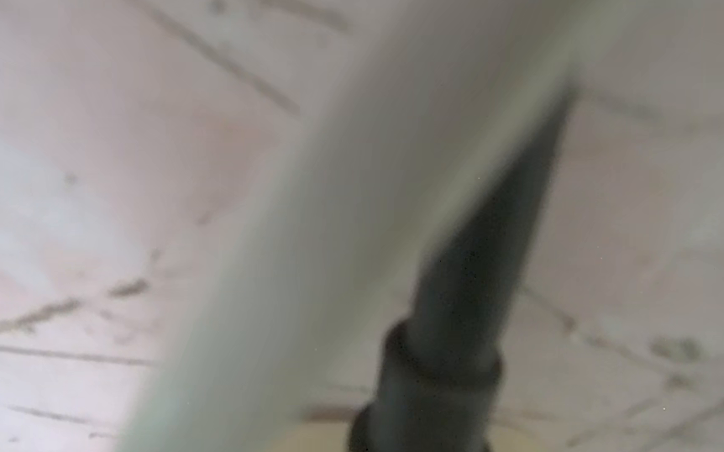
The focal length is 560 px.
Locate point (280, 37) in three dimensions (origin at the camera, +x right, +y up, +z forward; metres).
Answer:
(-0.006, 0.013, 0.043)

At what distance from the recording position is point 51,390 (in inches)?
3.25

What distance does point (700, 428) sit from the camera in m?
0.062

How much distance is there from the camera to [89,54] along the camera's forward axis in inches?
1.78

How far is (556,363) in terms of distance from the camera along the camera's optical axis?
0.193 ft

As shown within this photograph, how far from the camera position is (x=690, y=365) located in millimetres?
55

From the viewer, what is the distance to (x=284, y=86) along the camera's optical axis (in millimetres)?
45

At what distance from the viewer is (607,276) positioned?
0.166 ft

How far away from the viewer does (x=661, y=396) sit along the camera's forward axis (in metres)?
0.060

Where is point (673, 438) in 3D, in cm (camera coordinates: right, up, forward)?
(3.7, -2.4, 6.5)

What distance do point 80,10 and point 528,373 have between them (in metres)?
0.053

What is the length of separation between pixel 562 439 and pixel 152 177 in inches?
2.20

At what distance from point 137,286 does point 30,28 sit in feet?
0.088

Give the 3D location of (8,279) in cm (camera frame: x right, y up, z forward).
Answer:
(-4.0, -0.6, 6.5)

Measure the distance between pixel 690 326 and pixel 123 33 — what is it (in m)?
0.055

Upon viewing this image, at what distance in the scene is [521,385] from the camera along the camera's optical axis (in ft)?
0.207
